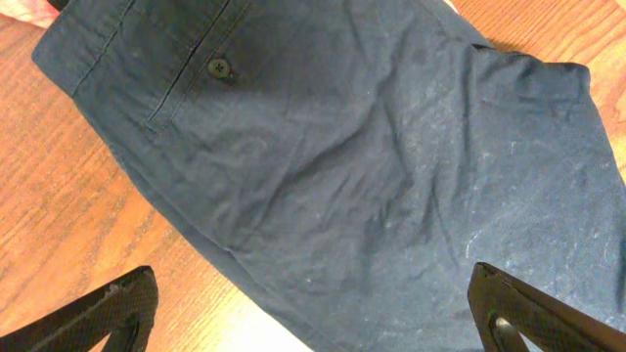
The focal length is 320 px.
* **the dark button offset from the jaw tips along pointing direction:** 17.4 cm.
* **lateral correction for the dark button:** Left by 6.9 cm.
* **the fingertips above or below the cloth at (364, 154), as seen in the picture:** Below.
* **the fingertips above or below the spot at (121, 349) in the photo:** Above.
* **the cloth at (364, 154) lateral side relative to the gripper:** Right.
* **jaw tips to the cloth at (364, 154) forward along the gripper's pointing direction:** 16.0 cm.
